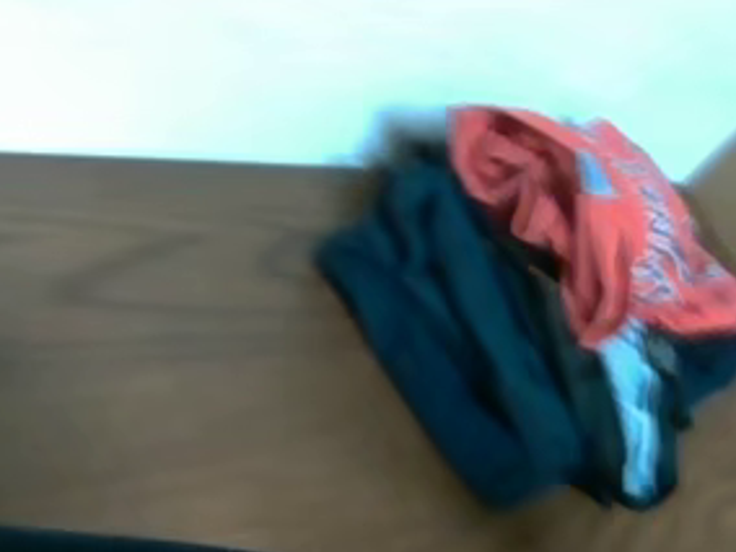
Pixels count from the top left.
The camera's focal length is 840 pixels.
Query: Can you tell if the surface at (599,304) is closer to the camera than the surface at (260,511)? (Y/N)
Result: N
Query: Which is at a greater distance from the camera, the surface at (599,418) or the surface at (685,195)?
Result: The surface at (685,195)
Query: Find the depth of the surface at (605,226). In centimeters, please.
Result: Approximately 51.6cm
